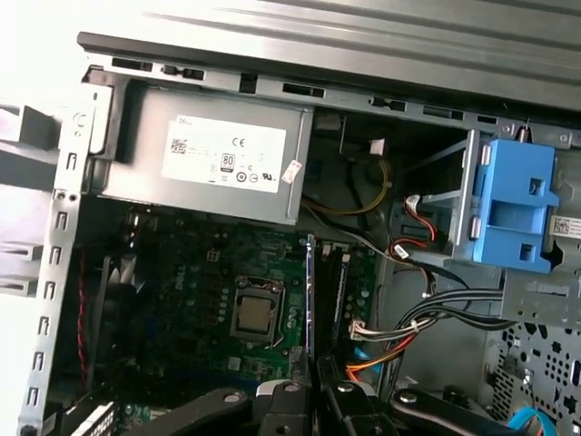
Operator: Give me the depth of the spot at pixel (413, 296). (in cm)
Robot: 40 centimeters, roughly.
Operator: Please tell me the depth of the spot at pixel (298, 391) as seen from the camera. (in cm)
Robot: 11 centimeters, roughly.
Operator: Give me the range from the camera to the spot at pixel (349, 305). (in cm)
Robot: Around 37 centimeters.
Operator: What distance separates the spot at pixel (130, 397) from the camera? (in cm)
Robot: 31 centimeters from the camera.
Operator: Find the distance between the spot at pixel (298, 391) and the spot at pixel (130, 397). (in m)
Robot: It comes to 0.27 meters.
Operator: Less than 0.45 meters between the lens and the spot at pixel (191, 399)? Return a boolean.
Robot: true
